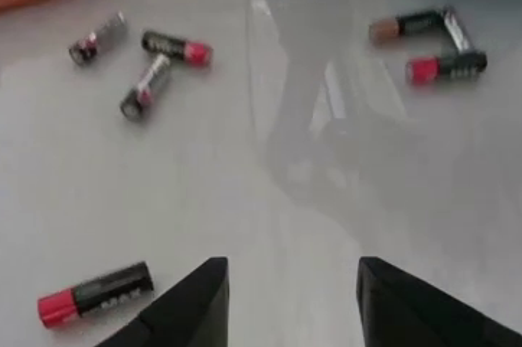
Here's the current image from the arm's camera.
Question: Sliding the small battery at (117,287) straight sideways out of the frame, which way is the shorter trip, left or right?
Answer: left

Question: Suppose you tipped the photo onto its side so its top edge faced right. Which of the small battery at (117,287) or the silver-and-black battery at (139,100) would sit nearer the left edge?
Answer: the small battery

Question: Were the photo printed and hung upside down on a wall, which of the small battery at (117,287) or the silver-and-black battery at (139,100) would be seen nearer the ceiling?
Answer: the small battery

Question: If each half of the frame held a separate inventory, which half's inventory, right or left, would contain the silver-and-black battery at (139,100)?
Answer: left

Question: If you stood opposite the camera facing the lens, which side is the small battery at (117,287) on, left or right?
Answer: right

